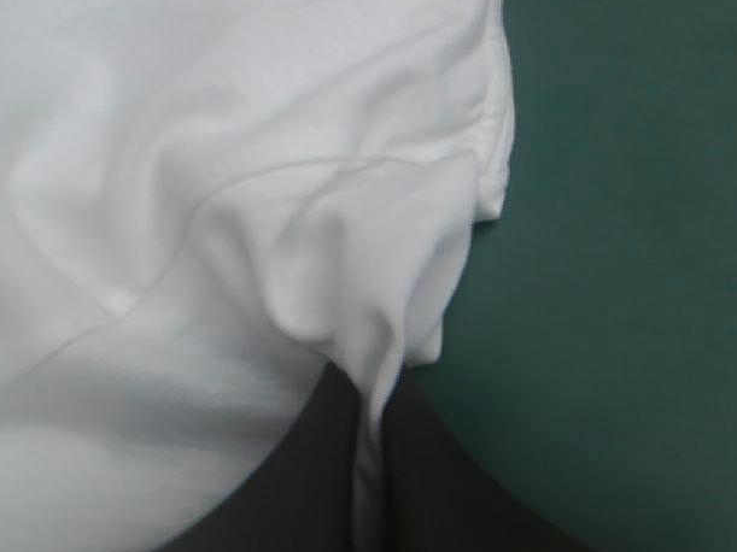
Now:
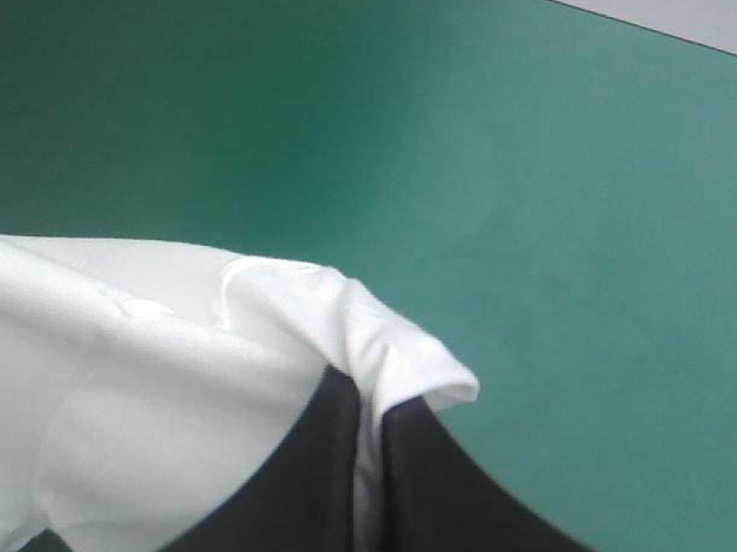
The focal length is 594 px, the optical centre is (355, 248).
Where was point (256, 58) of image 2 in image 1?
out of view
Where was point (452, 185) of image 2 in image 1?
out of view
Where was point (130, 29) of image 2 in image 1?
out of view
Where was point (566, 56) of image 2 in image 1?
out of view
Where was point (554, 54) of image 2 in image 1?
out of view
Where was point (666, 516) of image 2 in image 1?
out of view
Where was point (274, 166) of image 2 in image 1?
out of view
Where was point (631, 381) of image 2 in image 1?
out of view
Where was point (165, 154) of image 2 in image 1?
out of view
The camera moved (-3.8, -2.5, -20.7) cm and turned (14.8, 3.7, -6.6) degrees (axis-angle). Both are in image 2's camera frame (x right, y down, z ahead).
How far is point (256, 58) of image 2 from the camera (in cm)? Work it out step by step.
Match in image 1: out of view, so can't triangulate
Depth by eye ≈ 46.5 cm
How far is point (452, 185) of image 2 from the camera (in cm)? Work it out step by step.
Match in image 1: out of view, so can't triangulate
Depth by eye ≈ 40.5 cm
